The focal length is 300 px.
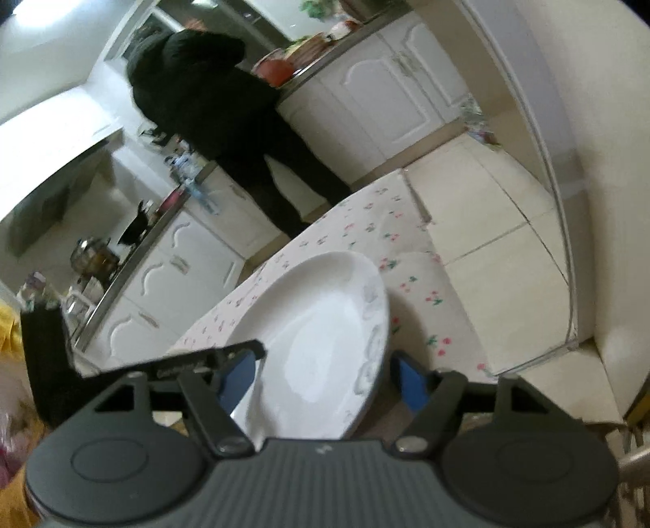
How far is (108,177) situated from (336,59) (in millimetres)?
1829

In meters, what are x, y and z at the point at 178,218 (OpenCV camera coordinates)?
(-0.913, -0.419, 1.681)

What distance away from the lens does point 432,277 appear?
0.184 metres

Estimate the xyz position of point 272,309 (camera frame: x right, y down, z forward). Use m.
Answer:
(-0.045, 0.019, 0.252)

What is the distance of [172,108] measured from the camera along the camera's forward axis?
1.010 meters

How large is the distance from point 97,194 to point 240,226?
3.879ft

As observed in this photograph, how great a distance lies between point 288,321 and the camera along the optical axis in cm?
24.6

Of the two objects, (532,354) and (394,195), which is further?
(532,354)

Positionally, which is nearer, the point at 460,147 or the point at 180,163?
the point at 460,147

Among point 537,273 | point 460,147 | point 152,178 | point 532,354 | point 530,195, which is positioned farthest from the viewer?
point 152,178

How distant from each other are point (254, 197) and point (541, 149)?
128.8 cm

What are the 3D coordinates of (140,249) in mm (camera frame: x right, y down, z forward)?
(-976, -194, 1378)

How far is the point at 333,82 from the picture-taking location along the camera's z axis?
1.207 meters

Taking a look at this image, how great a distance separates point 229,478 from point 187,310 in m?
1.599

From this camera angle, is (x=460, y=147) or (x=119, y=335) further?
(x=460, y=147)

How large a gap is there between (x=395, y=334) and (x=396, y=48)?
4.844 ft

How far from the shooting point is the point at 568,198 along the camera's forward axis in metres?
0.295

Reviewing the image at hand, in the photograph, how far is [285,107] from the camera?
1.295 metres

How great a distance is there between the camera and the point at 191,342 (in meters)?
0.407

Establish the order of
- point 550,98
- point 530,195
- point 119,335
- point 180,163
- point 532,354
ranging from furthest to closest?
point 180,163 → point 119,335 → point 530,195 → point 532,354 → point 550,98

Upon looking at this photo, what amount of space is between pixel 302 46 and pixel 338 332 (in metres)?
1.503

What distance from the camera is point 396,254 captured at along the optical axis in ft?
0.719

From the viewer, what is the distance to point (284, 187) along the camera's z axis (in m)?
1.496
